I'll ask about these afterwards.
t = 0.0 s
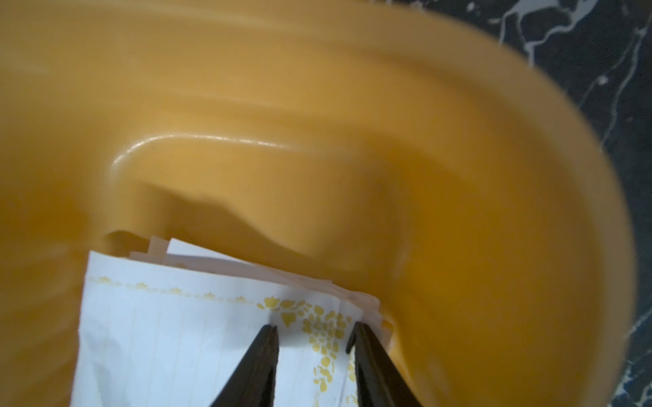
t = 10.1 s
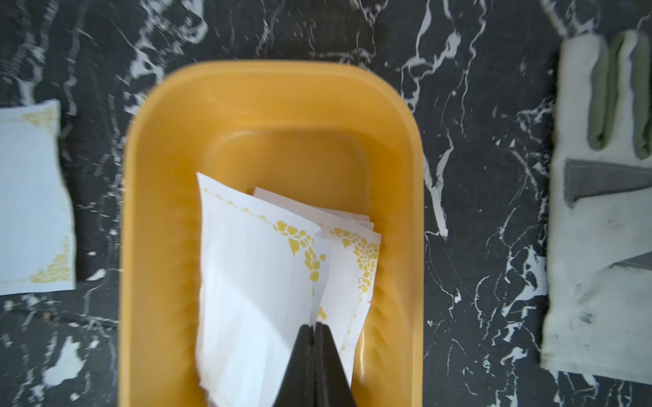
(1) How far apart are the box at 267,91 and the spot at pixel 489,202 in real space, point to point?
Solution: 19.1 cm
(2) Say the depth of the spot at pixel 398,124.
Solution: 12.8 cm
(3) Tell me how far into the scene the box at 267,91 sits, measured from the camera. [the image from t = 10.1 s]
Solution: 13.7 cm
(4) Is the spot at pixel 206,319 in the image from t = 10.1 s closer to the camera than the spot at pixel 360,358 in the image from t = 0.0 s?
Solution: no
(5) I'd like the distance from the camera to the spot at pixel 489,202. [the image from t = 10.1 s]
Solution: 18.9 cm
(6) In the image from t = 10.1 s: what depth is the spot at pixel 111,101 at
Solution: 19.0 cm
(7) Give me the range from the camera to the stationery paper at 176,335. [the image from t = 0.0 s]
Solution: 9.3 cm
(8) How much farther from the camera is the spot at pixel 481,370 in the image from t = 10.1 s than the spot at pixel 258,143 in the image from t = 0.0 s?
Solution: 9.9 cm
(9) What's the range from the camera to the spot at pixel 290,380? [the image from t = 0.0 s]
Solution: 9.6 cm
